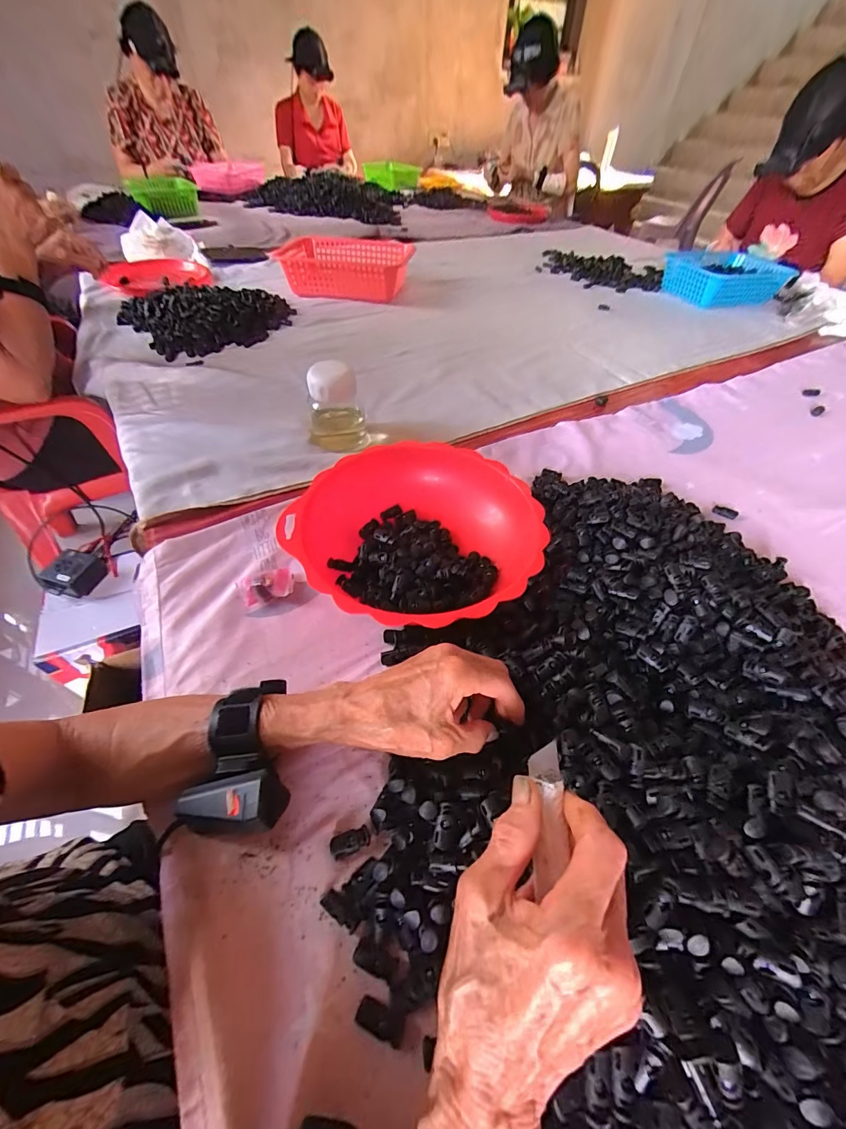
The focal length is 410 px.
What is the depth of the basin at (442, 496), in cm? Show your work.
Endpoints: (275, 533), (549, 533)
True size: about 28.8 cm
Size in the image = 549 - 275 = 274 px
Distance = focal length * true size / size in the image = 410 * 28.8 / 274 = 43.1 cm
